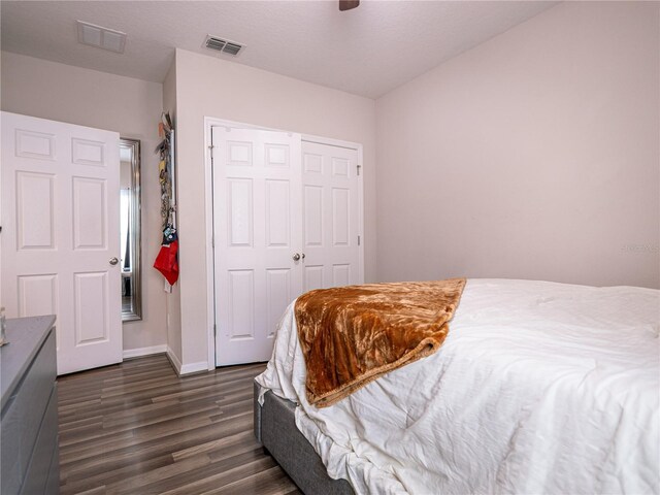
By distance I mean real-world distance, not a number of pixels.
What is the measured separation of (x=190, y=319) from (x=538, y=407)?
2.83 metres

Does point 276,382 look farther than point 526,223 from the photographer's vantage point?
No

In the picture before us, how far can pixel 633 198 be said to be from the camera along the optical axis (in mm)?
2125

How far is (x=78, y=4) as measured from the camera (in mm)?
2408

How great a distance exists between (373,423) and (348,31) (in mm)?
2752

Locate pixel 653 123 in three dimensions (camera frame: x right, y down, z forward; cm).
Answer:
(183, -70, 204)

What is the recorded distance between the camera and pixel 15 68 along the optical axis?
2986 millimetres

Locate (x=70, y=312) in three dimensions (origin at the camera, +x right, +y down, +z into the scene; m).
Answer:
(-2.16, 0.55, 3.01)

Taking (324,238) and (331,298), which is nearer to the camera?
(331,298)

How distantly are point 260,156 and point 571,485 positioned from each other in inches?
123

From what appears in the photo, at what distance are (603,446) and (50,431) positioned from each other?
1580 millimetres

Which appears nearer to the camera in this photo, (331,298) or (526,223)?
(331,298)

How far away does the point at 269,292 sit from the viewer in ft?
11.0

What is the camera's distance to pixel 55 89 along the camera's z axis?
314cm

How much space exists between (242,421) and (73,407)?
1186 millimetres

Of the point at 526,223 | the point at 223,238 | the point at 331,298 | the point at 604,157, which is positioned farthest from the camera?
the point at 223,238

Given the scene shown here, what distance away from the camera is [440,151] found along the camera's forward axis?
332cm

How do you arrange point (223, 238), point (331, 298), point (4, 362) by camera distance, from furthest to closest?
point (223, 238) → point (331, 298) → point (4, 362)

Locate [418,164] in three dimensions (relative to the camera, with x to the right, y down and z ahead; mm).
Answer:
(870, -819, 3557)

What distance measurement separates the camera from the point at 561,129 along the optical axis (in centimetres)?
245

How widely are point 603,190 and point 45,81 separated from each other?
4.38 m

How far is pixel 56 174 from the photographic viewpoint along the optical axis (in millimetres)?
2941

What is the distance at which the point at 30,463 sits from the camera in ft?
3.06
